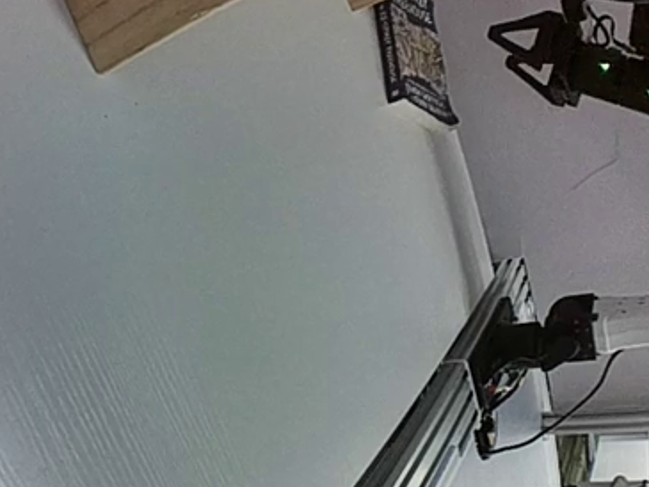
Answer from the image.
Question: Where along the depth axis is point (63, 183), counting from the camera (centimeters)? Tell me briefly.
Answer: The distance between the lens and point (63, 183) is 30.8cm.

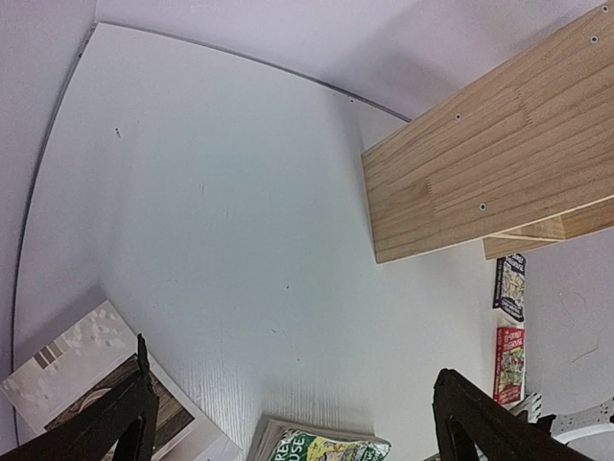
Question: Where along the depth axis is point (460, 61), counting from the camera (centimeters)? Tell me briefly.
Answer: The distance between the lens and point (460, 61) is 52.7cm.

